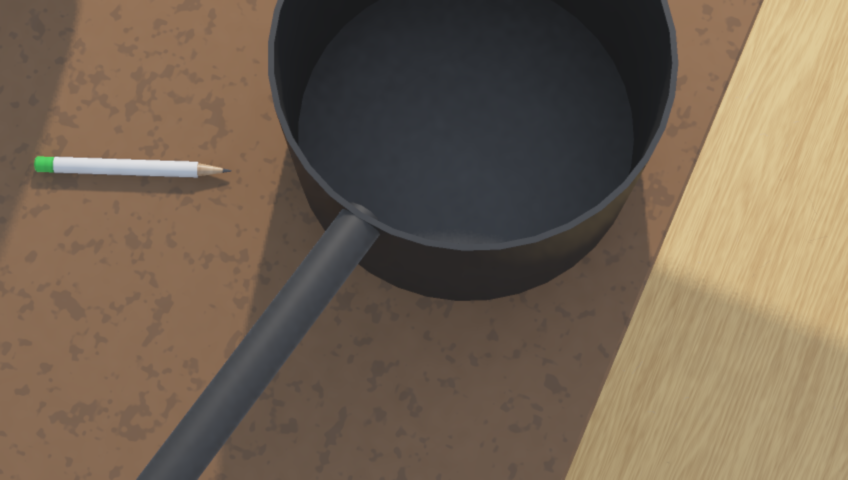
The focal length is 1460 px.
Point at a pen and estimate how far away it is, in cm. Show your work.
Location: (124, 167)
Edges: (34, 164), (230, 170)
Span in pixels = √((230 - 34)² + (170 - 164)²) = 196 px
True span ≈ 10.8 cm
Depth = focal length × true span / span in pixels = 1460 × 10.8 / 196 = 80.4 cm
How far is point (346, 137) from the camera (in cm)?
81.4
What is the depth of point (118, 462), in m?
0.768
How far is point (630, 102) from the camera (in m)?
0.817
